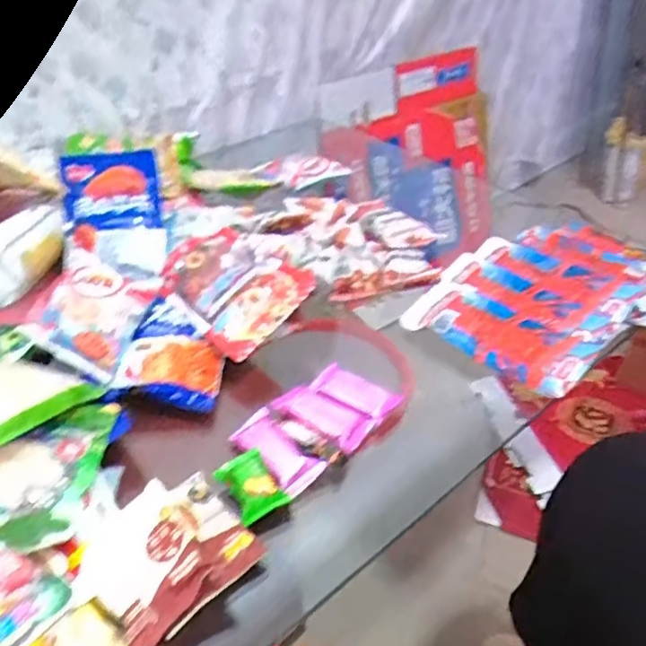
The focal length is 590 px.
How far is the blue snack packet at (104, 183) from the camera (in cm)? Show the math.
Edges: (61, 180), (160, 181)
Actual span ≈ 12.3 cm
Apparent span = √((160 - 61)² + (181 - 180)²) = 99 px
Distance = focal length × actual span / apparent span = 590 × 12.3 / 99 = 73.3 cm
